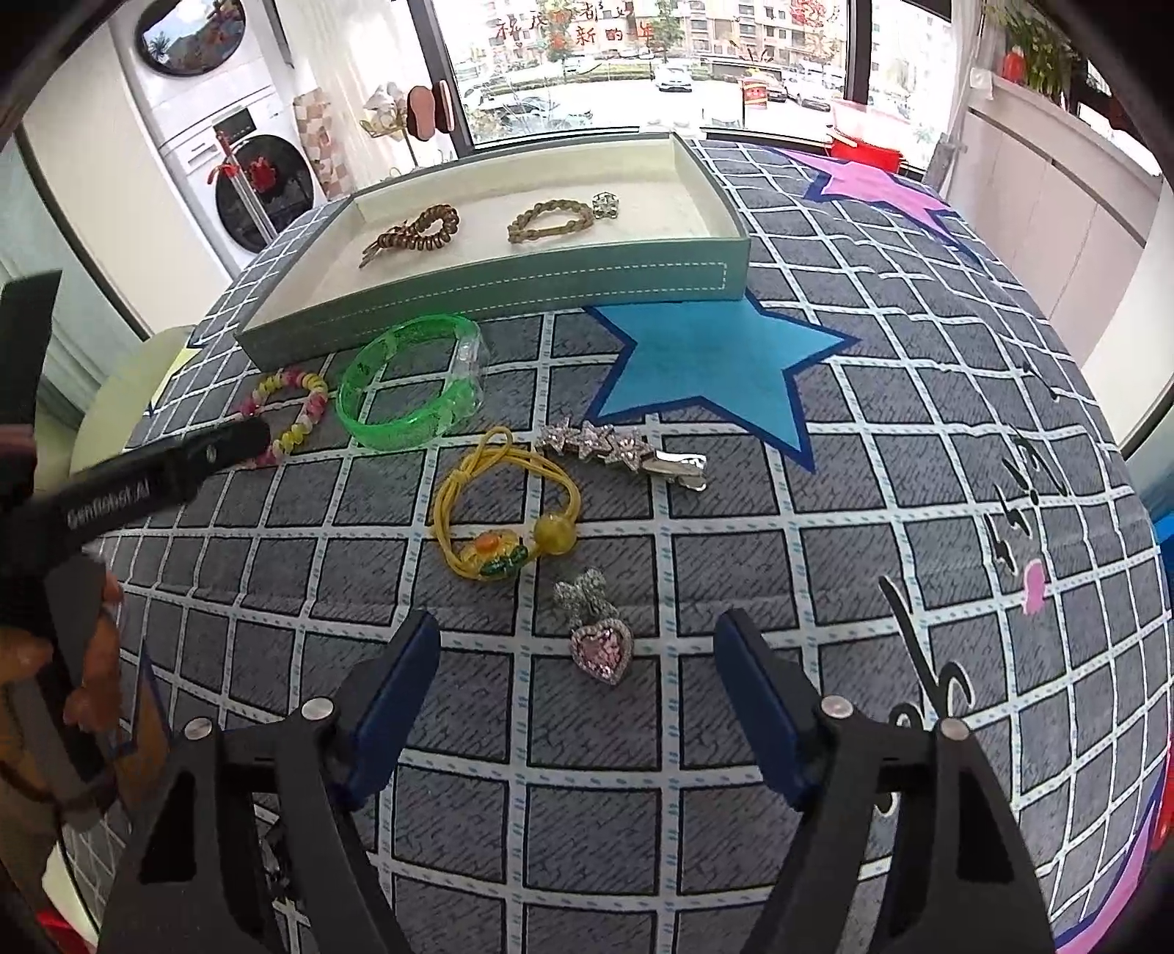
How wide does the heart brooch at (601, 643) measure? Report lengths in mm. The physical width of the heart brooch at (601, 643) comes out to 15 millimetres.
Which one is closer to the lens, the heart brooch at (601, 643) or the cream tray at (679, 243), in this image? Of the heart brooch at (601, 643) and the cream tray at (679, 243), the lower depth value goes to the heart brooch.
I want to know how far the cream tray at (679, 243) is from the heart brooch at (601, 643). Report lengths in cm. The distance from the cream tray at (679, 243) to the heart brooch at (601, 643) is 16.3 centimetres.
